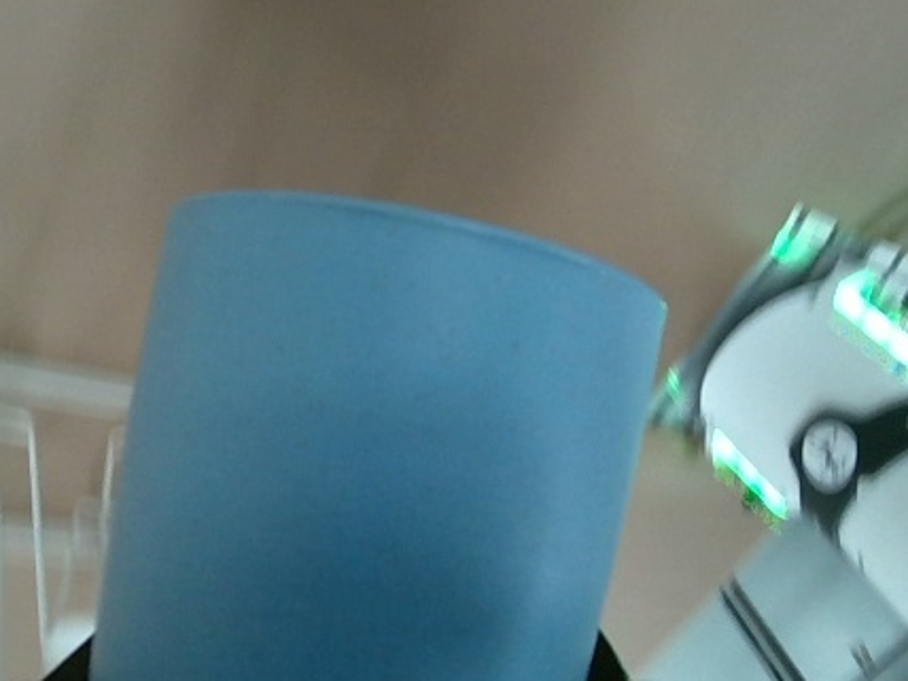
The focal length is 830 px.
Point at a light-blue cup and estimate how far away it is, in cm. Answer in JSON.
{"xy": [389, 404], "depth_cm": 9.3}
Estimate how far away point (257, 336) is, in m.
0.096
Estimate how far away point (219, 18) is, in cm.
36.9
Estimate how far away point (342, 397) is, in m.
0.093
